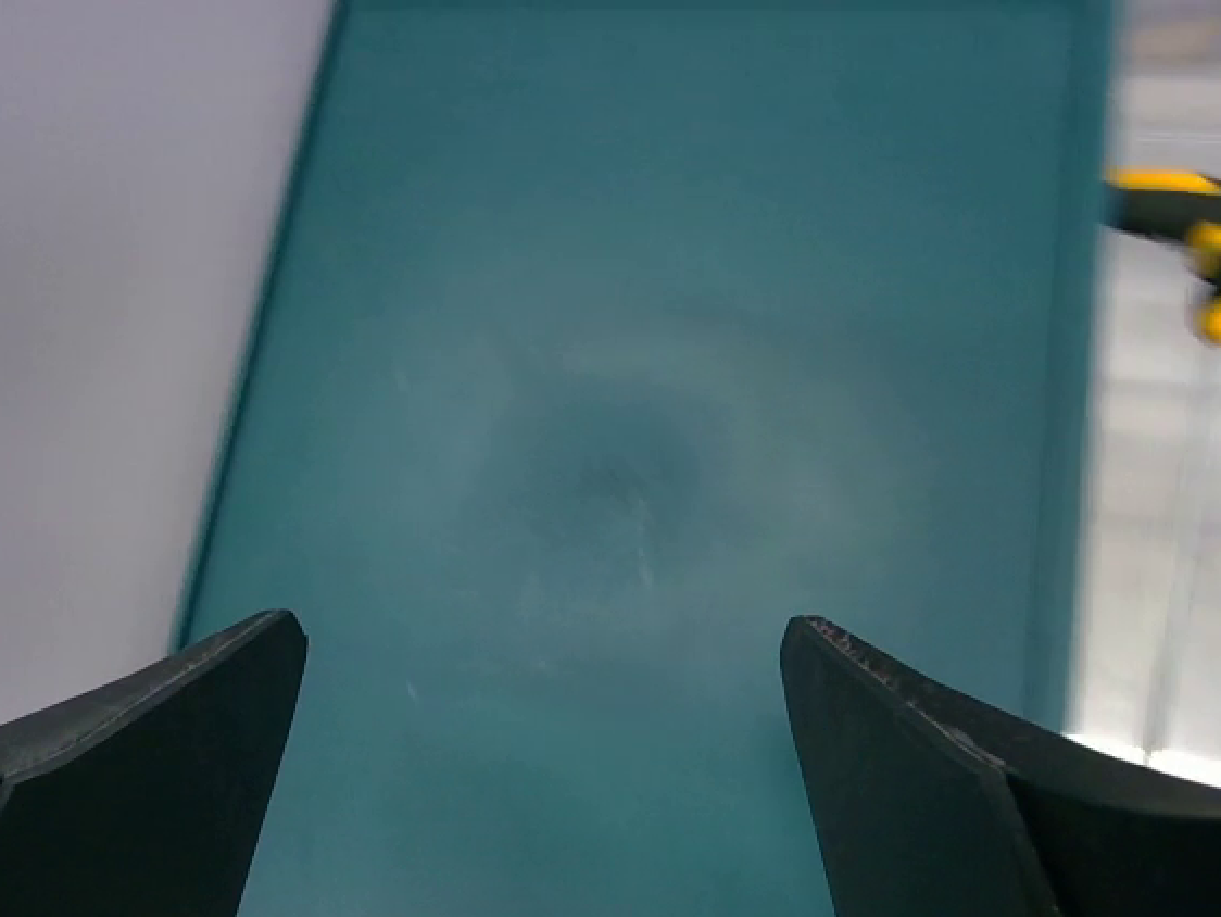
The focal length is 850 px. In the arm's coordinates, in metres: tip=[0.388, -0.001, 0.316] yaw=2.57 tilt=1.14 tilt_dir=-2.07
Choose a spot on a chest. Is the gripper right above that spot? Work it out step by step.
Chest: pixel (624, 435)
Where the gripper would land: (598, 669)
Gap right in the picture: about 0.008 m
Gap up in the picture: about 0.062 m
Picture right, in the arm's axes = (cos(yaw), sin(yaw)) = (cos(2.57), sin(2.57)) = (-0.841, 0.541)
Picture up, in the arm's axes = (-sin(yaw), cos(yaw)) = (-0.541, -0.841)
Move = gap right * picture right + gap up * picture up = 0.008 * (-0.841, 0.541) + 0.062 * (-0.541, -0.841) = (-0.040, -0.048) m
Goal = tip + move = (0.388, -0.001) + (-0.040, -0.048) = (0.348, -0.049) m
Distance to move = sqrt((-0.040)^2 + (-0.048)^2) = 0.062 m
Lined up (within 0.02 m)? 0.062 >= 0.02, so no
